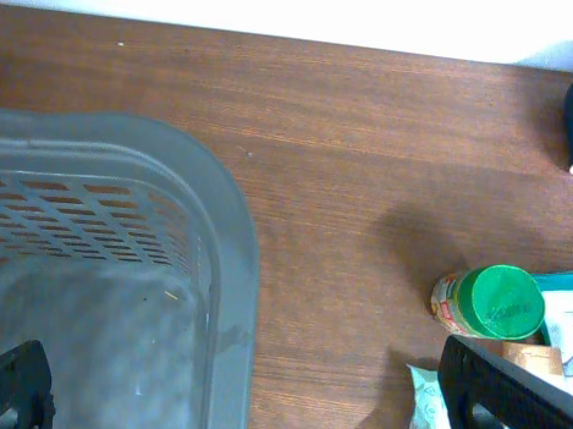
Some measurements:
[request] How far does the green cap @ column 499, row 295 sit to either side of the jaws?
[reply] Right: 228 millimetres.
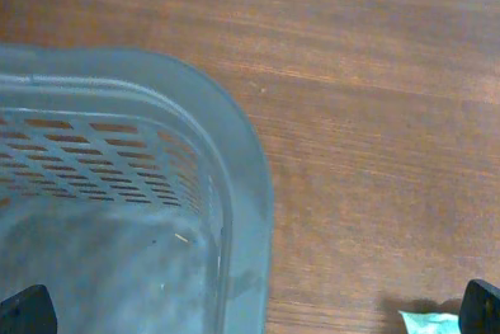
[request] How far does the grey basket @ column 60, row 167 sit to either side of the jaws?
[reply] Left: 148 millimetres.
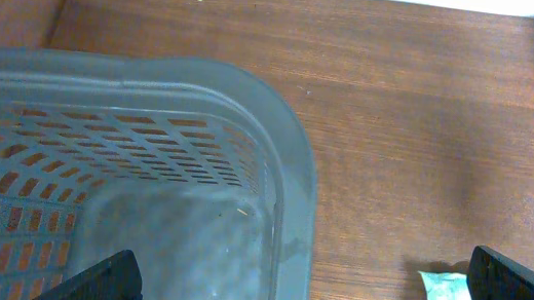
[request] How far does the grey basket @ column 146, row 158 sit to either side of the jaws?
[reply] Left: 154 millimetres.
